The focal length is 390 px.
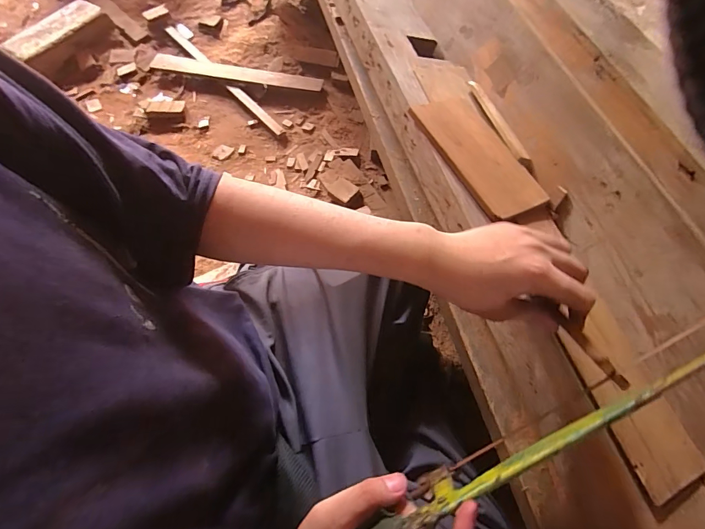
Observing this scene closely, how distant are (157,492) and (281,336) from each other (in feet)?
0.935

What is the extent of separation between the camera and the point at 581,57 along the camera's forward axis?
562 mm

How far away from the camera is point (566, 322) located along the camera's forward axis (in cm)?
33.7

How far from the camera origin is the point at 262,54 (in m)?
1.162

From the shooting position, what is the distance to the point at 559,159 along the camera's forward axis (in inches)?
21.36

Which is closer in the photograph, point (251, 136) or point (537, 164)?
point (537, 164)

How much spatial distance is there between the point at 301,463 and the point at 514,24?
2.261 ft

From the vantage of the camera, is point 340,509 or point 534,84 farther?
point 534,84

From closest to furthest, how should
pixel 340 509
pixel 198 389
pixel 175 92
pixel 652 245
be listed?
pixel 340 509 → pixel 198 389 → pixel 652 245 → pixel 175 92

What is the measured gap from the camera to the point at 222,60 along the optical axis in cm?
116.7

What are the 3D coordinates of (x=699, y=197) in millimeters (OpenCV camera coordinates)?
(417, -80, 467)

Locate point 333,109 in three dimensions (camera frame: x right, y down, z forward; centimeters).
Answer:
(-5.0, -41.5, 104.6)

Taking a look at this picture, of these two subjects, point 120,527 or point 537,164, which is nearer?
point 120,527

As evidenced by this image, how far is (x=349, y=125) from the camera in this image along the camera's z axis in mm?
1009

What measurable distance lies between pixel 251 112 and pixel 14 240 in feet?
3.037

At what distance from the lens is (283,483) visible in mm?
414

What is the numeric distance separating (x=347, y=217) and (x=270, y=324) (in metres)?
0.235

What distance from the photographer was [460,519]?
10.21 inches

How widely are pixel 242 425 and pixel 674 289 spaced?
0.495 metres

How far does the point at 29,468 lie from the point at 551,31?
30.14 inches

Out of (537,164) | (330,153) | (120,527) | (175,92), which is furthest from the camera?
(175,92)

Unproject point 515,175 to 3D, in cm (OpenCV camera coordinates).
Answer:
(22.6, -12.4, 54.0)

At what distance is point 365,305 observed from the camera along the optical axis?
0.566 meters
